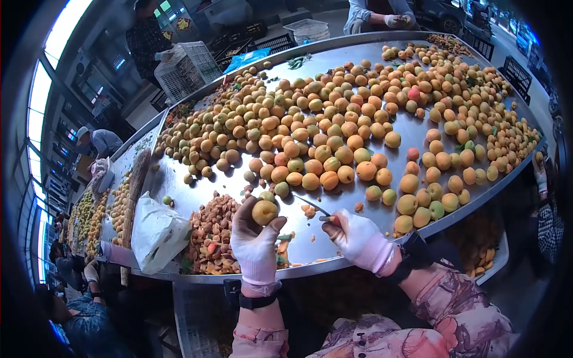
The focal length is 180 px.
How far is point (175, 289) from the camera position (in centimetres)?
58.3

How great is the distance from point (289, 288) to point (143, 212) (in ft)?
1.77

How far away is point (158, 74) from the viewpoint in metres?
0.98

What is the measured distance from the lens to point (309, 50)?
90.8 centimetres

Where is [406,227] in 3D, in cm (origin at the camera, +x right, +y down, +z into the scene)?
(27.5, 12.3, 36.0)

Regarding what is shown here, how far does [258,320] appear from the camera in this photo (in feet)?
0.80

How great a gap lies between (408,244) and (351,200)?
257mm

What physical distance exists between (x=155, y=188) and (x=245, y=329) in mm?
801

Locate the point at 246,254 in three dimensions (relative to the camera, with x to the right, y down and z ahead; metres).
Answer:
(-0.071, 0.126, 0.272)

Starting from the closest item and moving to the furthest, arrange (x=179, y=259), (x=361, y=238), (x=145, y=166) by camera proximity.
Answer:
(x=361, y=238) < (x=179, y=259) < (x=145, y=166)

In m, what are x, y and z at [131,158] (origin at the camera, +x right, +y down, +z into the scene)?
(-1.250, -0.142, 1.049)

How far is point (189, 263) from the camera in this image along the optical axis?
0.46m

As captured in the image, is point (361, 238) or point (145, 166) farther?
point (145, 166)

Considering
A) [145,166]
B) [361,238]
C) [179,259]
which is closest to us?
[361,238]

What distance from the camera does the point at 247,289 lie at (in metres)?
0.27

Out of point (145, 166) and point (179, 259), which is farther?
point (145, 166)

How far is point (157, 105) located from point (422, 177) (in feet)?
10.51

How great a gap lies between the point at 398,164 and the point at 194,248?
65.5 centimetres

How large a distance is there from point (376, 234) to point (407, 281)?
10.7cm

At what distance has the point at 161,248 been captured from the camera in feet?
1.47

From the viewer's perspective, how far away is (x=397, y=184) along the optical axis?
0.45 m

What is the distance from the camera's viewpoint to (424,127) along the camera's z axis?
513 mm
